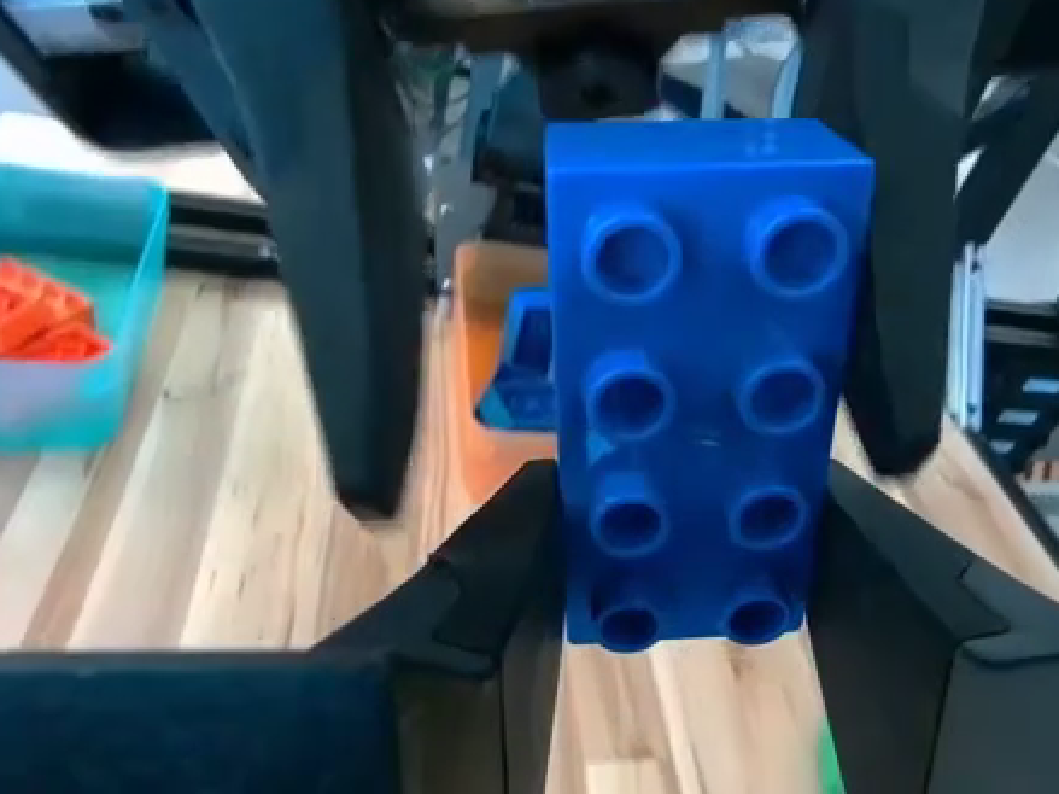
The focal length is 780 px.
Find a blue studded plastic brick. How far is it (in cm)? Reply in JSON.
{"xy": [705, 211], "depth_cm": 8.0}
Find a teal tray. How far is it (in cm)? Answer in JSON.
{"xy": [78, 225], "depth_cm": 50.4}
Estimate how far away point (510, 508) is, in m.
0.088
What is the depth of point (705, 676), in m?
0.406
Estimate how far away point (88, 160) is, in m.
0.609
